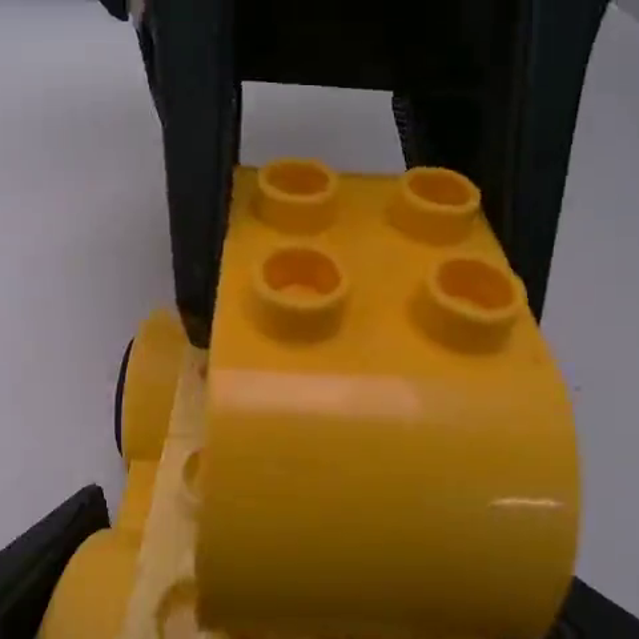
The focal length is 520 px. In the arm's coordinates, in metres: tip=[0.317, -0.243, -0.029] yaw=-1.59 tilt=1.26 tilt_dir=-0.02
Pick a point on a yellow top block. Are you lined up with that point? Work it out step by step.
Yellow top block: at (382, 494)
Where the gripper would land if lowered straight down: (269, 513)
Gap right in the image ≈ 0.009 m
Gap up in the image ≈ -0.023 m (measured in the arm's xy plane; from this camera angle, the point appears above the landing spot)
Image right, in the arm's axes = (cos(yaw), sin(yaw)) = (cos(-1.59), sin(-1.59)) = (-0.019, -1.000)
Image up, in the arm's axes = (-sin(yaw), cos(yaw)) = (1.000, -0.019)
Move = gap right × image right + gap up × image up = 0.009 × (-0.019, -1.000) + (-0.023) × (1.000, -0.019) = (-0.023, -0.009) m
Target = tip + move = (0.317, -0.243) + (-0.023, -0.009) = (0.294, -0.252) m
Distance to move = √((-0.023)² + (-0.009)²) = 0.025 m
Lined up (within 0.02 m)? 0.025 ≥ 0.02, so no
